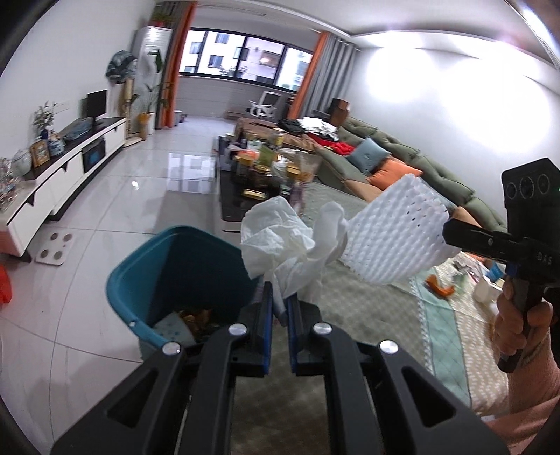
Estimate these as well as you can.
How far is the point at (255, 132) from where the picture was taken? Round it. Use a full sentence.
Looking through the camera, the point at (255, 132) is about 71 in away.
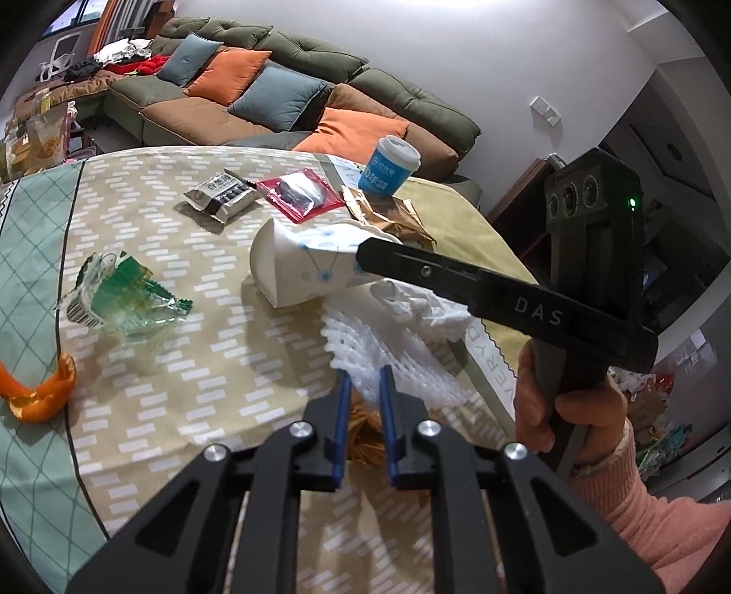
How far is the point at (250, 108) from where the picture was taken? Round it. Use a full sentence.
Looking through the camera, the point at (250, 108) is about 40 in away.
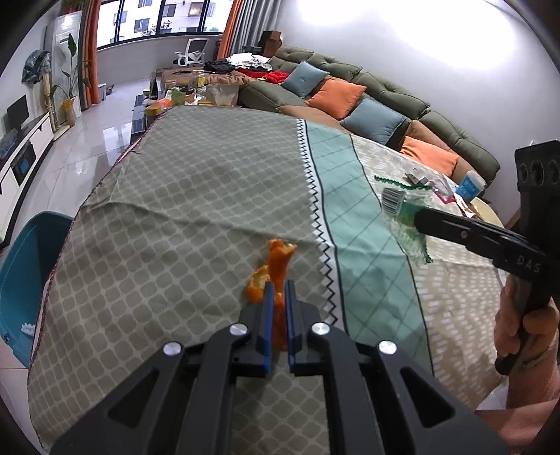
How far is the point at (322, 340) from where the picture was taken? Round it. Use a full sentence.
Looking through the camera, the point at (322, 340) is about 3 in away.
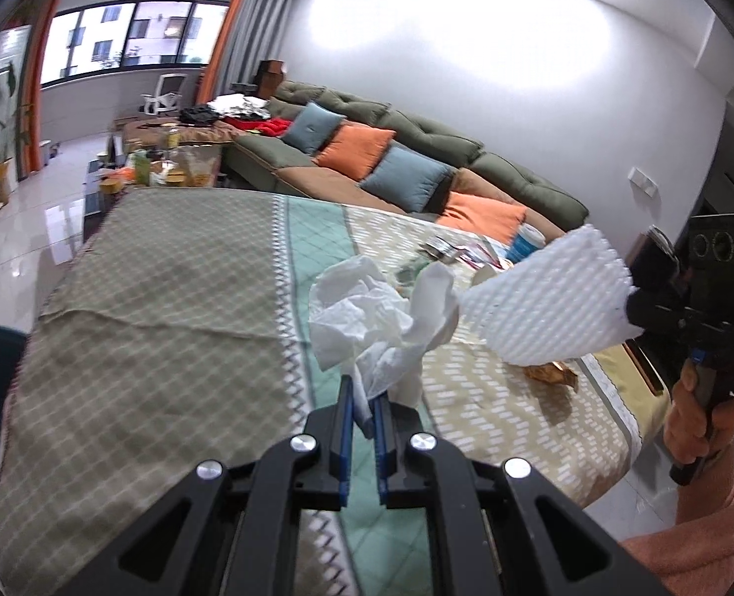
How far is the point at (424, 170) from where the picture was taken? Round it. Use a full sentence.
Looking through the camera, the point at (424, 170) is about 60 in away.
